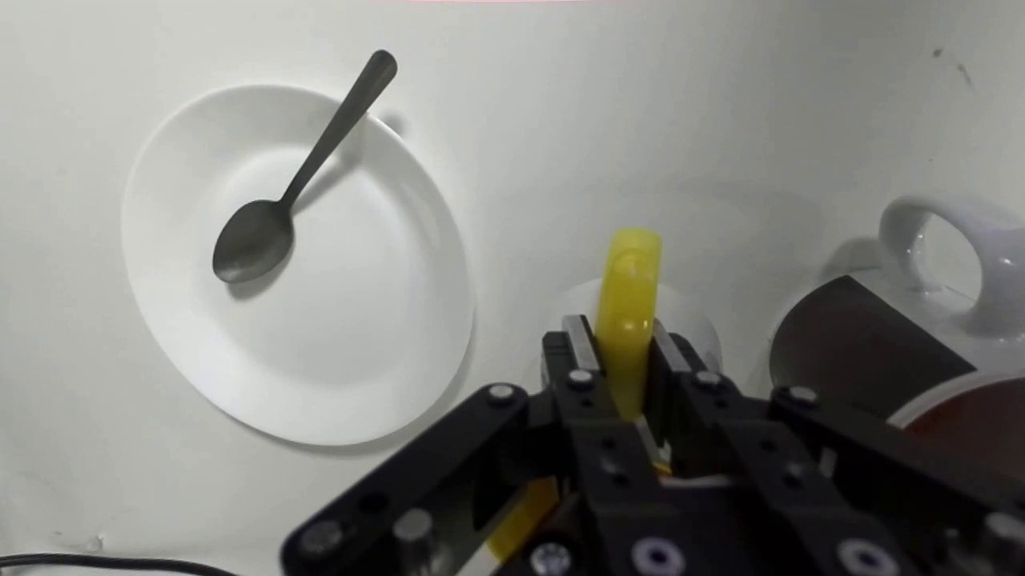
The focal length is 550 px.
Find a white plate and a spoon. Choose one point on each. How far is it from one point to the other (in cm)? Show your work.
White plate: pixel (318, 349), depth ≈ 29.9 cm
Spoon: pixel (258, 234), depth ≈ 27.0 cm
Difference in the image plane ≈ 6.3 cm
Depth difference = 29.9 - 27.0 = 2.9 cm
Distance = sqrt(difference in the image plane^2 + depth difference^2) = sqrt(6.3^2 + 2.9^2) = 6.9 cm
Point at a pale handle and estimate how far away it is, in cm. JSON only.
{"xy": [990, 226], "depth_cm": 16.2}
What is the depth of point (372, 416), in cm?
29.6
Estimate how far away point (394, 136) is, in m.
0.240
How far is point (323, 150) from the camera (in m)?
0.247
